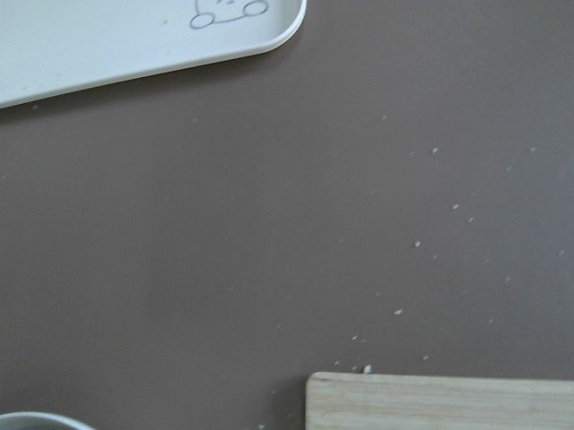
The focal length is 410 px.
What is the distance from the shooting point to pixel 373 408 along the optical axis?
0.219m

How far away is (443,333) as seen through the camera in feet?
0.773

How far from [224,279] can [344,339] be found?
0.277 ft

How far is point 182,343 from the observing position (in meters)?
0.265

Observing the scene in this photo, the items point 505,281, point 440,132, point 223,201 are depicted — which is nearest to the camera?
point 505,281

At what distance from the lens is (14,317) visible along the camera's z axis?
293 mm

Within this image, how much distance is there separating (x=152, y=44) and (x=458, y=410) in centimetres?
31.7

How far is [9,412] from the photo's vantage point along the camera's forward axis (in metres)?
0.279

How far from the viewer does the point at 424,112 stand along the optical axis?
0.264 m

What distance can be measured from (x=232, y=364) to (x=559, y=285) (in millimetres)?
194

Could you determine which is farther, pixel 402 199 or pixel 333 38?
pixel 333 38

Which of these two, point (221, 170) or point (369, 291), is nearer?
point (369, 291)

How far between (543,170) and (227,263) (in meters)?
0.200

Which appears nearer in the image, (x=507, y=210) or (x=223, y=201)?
(x=507, y=210)

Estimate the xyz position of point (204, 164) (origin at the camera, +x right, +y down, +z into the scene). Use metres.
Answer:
(-0.058, -0.034, 0.288)

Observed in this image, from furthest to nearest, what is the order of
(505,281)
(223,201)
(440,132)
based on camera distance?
(223,201), (440,132), (505,281)

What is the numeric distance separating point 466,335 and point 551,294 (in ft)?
0.168

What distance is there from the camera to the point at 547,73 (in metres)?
0.254

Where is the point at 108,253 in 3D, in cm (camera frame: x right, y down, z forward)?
(-12.5, 2.7, 28.9)

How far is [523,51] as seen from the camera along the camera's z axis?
26.0 cm

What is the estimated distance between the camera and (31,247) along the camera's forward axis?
303 mm

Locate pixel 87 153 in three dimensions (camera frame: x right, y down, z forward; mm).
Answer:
(-150, -45, 310)

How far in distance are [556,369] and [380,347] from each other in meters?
0.092
